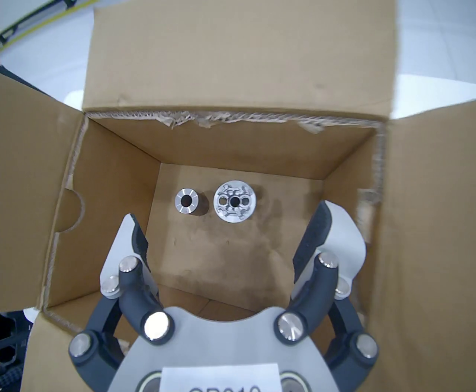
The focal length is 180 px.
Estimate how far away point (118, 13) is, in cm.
18.3
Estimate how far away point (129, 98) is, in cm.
18.2
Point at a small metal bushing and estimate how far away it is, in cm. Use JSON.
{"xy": [190, 202], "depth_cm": 27.9}
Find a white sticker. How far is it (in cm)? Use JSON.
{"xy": [261, 377], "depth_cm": 5.0}
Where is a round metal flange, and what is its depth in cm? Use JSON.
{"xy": [233, 199], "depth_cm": 24.7}
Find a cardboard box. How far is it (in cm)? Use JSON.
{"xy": [276, 95], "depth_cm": 14.9}
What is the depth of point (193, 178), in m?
0.326
